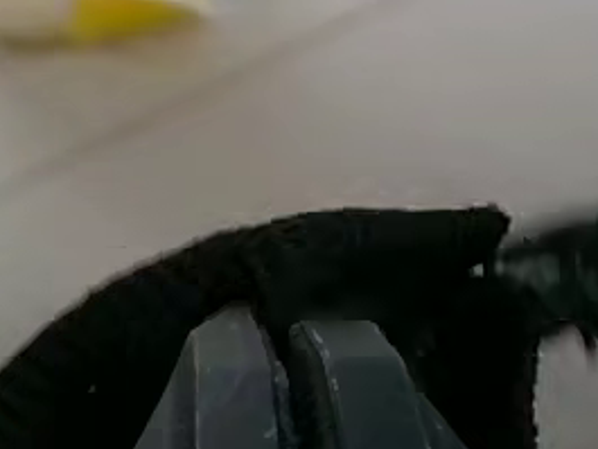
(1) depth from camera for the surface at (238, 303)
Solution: About 10.0 cm from the camera.
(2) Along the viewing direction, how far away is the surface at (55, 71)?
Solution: Roughly 30.8 cm.
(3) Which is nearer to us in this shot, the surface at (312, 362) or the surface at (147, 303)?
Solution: Going with the surface at (312, 362).
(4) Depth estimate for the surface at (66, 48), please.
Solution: I'd estimate 32.0 cm.
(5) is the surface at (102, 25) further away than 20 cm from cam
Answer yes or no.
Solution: Yes
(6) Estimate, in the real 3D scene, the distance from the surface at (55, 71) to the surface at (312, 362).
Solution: Best guess: 25.6 cm.
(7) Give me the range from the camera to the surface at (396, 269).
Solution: The camera is 11.2 cm from the surface at (396, 269).
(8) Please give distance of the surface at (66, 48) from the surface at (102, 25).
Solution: roughly 1.8 cm
